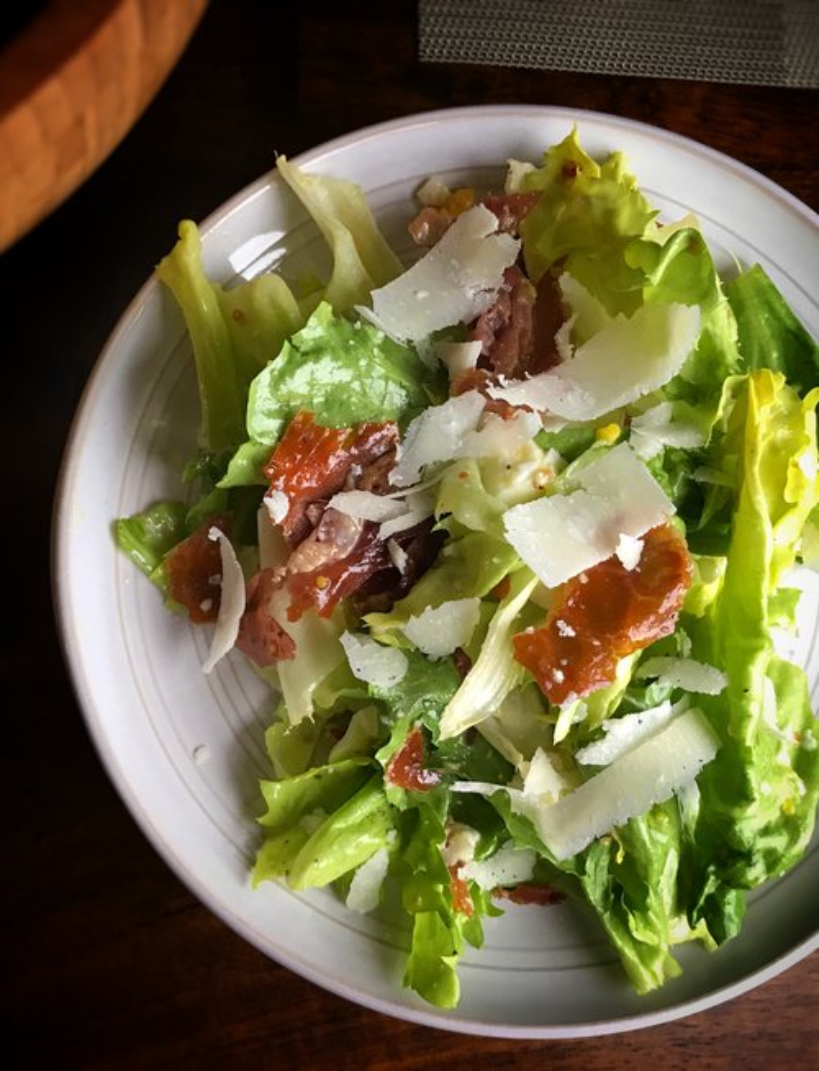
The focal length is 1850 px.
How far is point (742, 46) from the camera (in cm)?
53.0
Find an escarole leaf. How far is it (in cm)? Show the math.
Pixel: (226, 334)
Edge pixels: (194, 223), (241, 441)
Size in the image = sqrt((241 - 194)^2 + (441 - 223)^2) = 223 px
True size: about 6.0 cm
Depth = focal length * true size / size in the image = 1850 * 6.0 / 223 = 49.8 cm
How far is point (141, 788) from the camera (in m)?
0.498
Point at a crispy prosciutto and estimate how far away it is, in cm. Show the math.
Pixel: (331, 531)
Edge pixels: (292, 655), (361, 426)
Size in the image = sqrt((361 - 292)^2 + (655 - 426)^2) = 239 px
True size: about 6.4 cm
Depth = focal length * true size / size in the image = 1850 * 6.4 / 239 = 49.5 cm
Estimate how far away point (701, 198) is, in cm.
51.9
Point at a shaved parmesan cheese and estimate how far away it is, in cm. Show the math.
Pixel: (613, 364)
Edge pixels: (513, 405), (698, 323)
Size in the image = sqrt((698 - 513)^2 + (405 - 323)^2) = 202 px
True size: about 5.2 cm
Depth = focal length * true size / size in the image = 1850 * 5.2 / 202 = 47.6 cm
